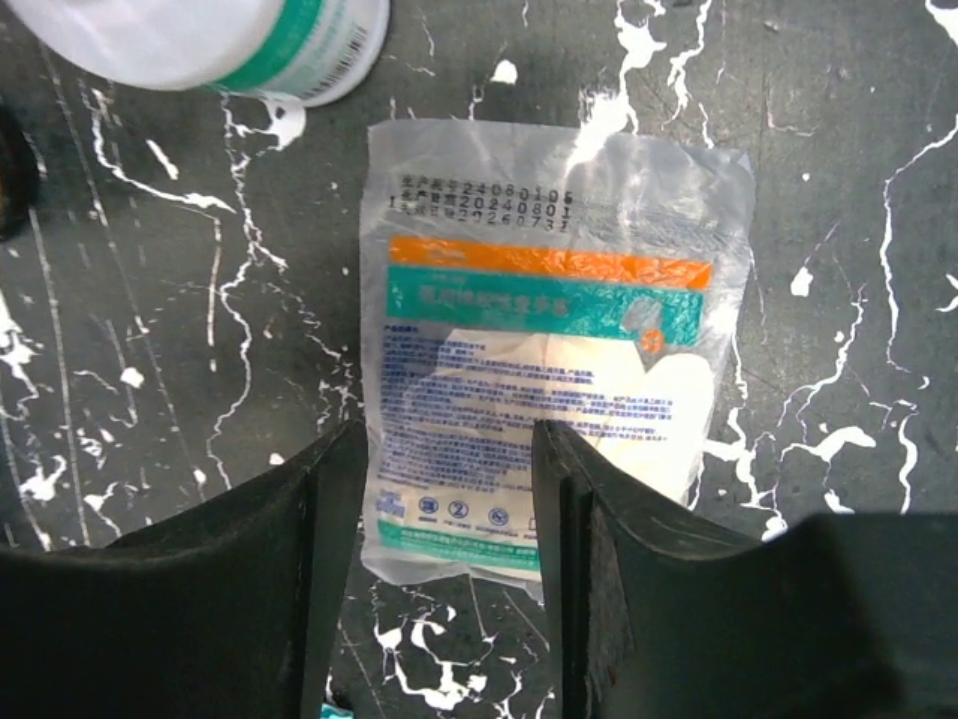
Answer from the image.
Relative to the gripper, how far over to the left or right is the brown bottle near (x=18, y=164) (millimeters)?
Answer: I need to move sideways to line up with the brown bottle near (x=18, y=164), and the move is 111 mm left.
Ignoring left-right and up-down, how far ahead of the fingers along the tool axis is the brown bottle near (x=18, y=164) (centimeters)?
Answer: Looking down the gripper's axis, the fingertips are behind the brown bottle near (x=18, y=164) by 5.7 cm.
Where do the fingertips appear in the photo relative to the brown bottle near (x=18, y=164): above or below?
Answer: In the photo, the fingertips are below the brown bottle near (x=18, y=164).
